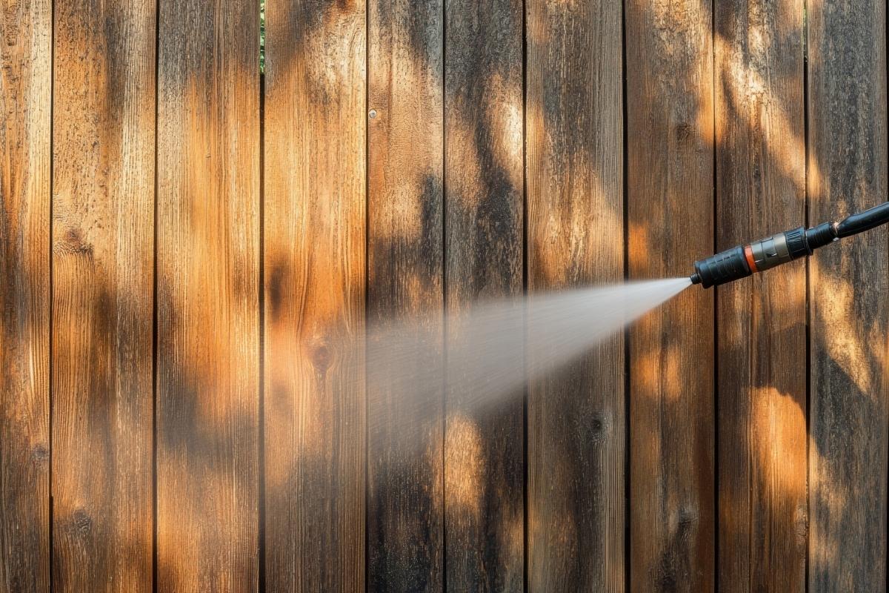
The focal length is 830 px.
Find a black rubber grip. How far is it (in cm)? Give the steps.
Location: (723, 267)
Opposite edges: (698, 276), (746, 259)
Size in pixels = sqrt((746 - 698)^2 + (276 - 259)^2) = 51 px
Real size: about 6.0 cm
Distance from the camera = focal length * real size / size in pixels = 830 * 6.0 / 51 = 97.6 cm
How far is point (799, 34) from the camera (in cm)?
114.6
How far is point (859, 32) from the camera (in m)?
1.15
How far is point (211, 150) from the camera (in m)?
1.09
